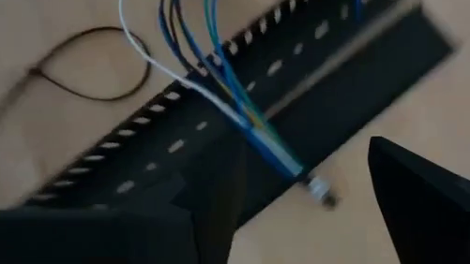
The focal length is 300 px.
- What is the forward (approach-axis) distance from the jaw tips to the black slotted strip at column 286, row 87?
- 0.137 metres.
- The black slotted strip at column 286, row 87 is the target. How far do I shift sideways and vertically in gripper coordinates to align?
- Left by 0.005 metres and down by 0.024 metres.
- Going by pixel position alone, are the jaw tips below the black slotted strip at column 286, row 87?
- Yes.
